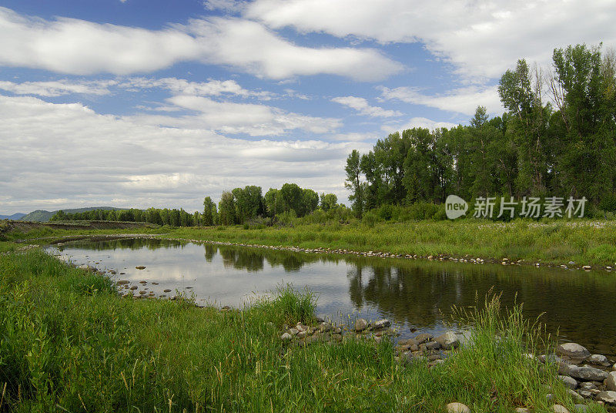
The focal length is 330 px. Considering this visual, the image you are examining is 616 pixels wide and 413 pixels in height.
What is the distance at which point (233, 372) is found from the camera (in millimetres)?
4359

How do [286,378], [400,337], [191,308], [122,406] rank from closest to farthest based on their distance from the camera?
[122,406]
[286,378]
[400,337]
[191,308]

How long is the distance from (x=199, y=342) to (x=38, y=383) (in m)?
3.12

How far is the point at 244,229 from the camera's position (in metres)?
57.7

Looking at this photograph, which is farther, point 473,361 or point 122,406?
point 473,361

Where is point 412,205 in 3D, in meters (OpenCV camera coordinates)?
(17.71, -0.20, 55.28)

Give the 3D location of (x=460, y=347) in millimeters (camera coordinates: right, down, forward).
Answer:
(2615, 2417, 5570)

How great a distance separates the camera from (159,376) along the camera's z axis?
383 cm

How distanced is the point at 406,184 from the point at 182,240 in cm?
4347

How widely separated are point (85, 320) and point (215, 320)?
3496 millimetres

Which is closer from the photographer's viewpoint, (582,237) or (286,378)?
(286,378)

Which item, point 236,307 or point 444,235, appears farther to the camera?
point 444,235

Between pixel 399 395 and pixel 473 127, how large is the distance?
62663 millimetres

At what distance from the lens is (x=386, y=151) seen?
241 feet

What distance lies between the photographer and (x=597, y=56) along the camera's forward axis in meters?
38.7

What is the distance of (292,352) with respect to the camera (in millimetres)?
5379

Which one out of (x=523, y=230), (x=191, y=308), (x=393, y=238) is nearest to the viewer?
(x=191, y=308)

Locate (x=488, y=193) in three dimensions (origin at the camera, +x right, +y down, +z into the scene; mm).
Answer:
(29129, -2174, 52531)

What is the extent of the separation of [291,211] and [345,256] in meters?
39.8

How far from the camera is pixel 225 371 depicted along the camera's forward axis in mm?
4164

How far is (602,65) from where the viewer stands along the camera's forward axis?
39531mm

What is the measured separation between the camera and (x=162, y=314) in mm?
8805

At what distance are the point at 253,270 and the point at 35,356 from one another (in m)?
18.2
